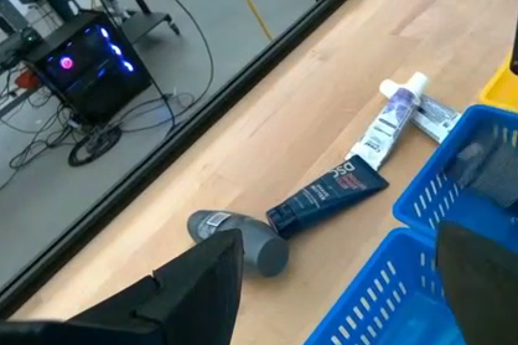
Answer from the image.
- Suppose this photo were printed on window glass so it reads correctly from indoors. Seen from indoors, is the dark tube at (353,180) to the left or right of the grey-capped bottle at (265,247)?
- Right
- Taking x as the pixel column, increasing rightward, which object would argmax over x return: the grey-capped bottle at (265,247) or the dark tube?
- The dark tube
- To crop the dark tube out of the photo while keeping the grey-capped bottle at (265,247), which edge should you trim from: bottom or top?
- Top
